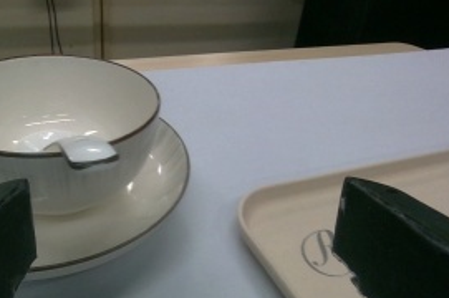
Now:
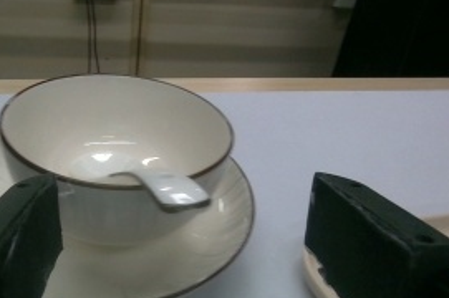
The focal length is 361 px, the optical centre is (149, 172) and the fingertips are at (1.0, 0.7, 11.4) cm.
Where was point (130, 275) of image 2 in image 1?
[73, 239]
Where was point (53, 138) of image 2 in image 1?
out of view
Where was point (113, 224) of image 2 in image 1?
[45, 190]
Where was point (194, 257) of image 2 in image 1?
[134, 218]
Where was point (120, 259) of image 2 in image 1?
[64, 226]
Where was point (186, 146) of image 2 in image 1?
[119, 116]
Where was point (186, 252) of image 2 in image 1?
[127, 215]
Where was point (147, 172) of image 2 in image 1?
[68, 139]
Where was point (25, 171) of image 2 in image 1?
out of view
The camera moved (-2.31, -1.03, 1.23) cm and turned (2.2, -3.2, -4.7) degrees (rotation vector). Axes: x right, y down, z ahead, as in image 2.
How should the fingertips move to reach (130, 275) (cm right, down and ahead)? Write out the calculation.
Match in image 1: (73, 239)
Lens distortion: small
With the camera's turn undone = (73, 239) rotated by (-2.2, 3.2, 4.7) degrees = (88, 247)
Shift in x = 88 - 130 = -42 px
Pixels from centre = 88 - 149 = -61 px
Depth = (focal length * move right - pixels from centre * move ahead) / shift = (361 * (-2.31) - (-61) * 1.23) / (-42) = (-833.91 - (-75.03)) / (-42) = -758.88 / (-42) = 18.1 cm
Right of the camera = (x - centre x) * depth / focal length = (130 - 149) * 18.1 / 361 = -1.0 cm
Down from the camera = (y - centre y) * depth / focal length = (275 - 172) * 18.1 / 361 = 5.2 cm
From the fingertips = (right, down, depth) - fingertips = (-1.0, 5.2, 18.1) - (1.0, 0.7, 11.4) = (-2.0, 4.5, 6.7) cm
Would the fingertips close on that exact spot? no
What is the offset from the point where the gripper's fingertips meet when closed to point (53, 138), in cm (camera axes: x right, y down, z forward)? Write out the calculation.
Match in image 1: out of view, so can't triangulate
Depth by eye ≈ 20.4 cm
Right of the camera = (x - centre x) * depth / focal length = (53 - 149) * 20.4 / 361 = -5.4 cm
Down from the camera = (y - centre y) * depth / focal length = (138 - 172) * 20.4 / 361 = -1.9 cm
From the fingertips = (right, down, depth) - fingertips = (-5.4, -1.9, 20.4) - (1.0, 0.7, 11.4) = (-6.4, -2.6, 9.0) cm
Would the fingertips close on that exact spot? no
